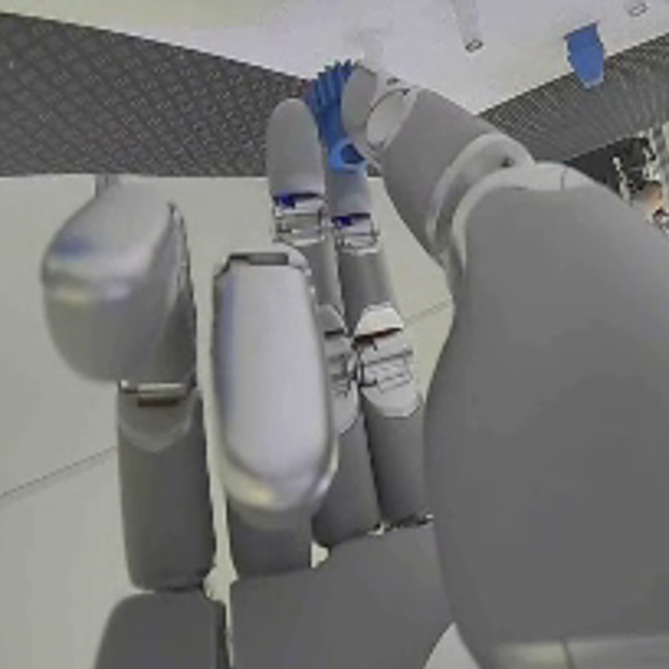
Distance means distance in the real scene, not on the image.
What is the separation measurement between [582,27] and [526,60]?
0.132ft

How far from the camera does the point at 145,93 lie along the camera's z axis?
176 millimetres

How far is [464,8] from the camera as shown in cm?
14.9

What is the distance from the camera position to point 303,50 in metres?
0.17

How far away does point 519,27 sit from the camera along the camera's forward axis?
180mm

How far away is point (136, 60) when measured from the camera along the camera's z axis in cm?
15.2

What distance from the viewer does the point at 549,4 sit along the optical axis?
0.16 m

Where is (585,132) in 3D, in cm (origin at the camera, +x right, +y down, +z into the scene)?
(27.9, -18.2, 42.2)

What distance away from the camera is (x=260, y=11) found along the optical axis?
0.14 meters

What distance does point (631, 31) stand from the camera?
18.8 cm

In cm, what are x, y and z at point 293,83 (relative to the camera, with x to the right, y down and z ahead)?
(-2.4, -10.0, 21.2)

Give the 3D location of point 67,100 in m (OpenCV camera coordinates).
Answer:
(-0.114, -0.070, 0.160)

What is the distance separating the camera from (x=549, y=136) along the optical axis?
412mm
